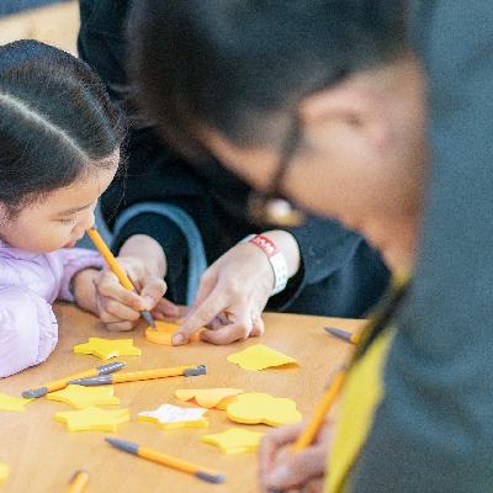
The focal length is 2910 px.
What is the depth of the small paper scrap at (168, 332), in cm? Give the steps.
Opposite edges: (144, 329), (200, 339)
Real size parallel to the image plane ≈ 6.0 cm
Apparent size = √((200 − 144)² + (339 − 329)²) = 57 px
Distance = focal length × real size / apparent size = 2910 × 6.0 / 57 = 306.3 cm
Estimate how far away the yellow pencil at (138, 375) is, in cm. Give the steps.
Opposite edges: (69, 383), (206, 369)
Real size parallel to the image plane ≈ 13.9 cm
Apparent size = √((206 − 69)² + (383 − 369)²) = 138 px
Distance = focal length × real size / apparent size = 2910 × 13.9 / 138 = 293.1 cm
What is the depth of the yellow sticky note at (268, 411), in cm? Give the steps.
Opposite edges: (225, 408), (301, 414)
Real size parallel to the image plane ≈ 7.5 cm
Apparent size = √((301 − 225)² + (414 − 408)²) = 76 px
Distance = focal length × real size / apparent size = 2910 × 7.5 / 76 = 287.2 cm
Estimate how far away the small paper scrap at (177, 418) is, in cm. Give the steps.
Opposite edges: (137, 416), (206, 416)
Real size parallel to the image plane ≈ 6.6 cm
Apparent size = 206 − 137 = 69 px
Distance = focal length × real size / apparent size = 2910 × 6.6 / 69 = 278.3 cm
